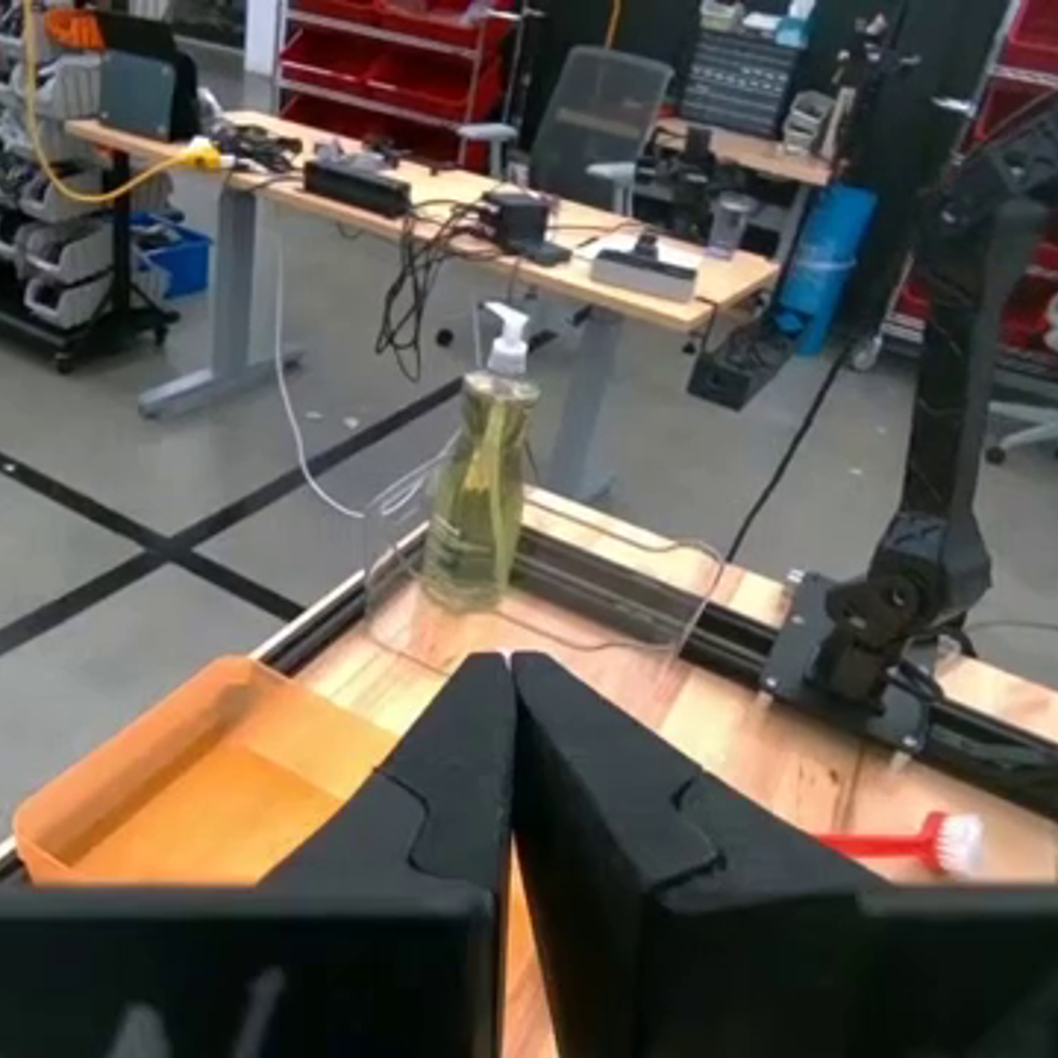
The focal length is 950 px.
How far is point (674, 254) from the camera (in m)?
2.188
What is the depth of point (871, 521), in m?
2.994
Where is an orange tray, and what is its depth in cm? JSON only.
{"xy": [221, 780], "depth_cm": 61.1}
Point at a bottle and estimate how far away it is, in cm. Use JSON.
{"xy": [474, 527], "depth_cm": 74.5}
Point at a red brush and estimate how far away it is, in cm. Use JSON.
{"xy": [944, 847], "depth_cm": 62.0}
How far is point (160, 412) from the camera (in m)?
2.870
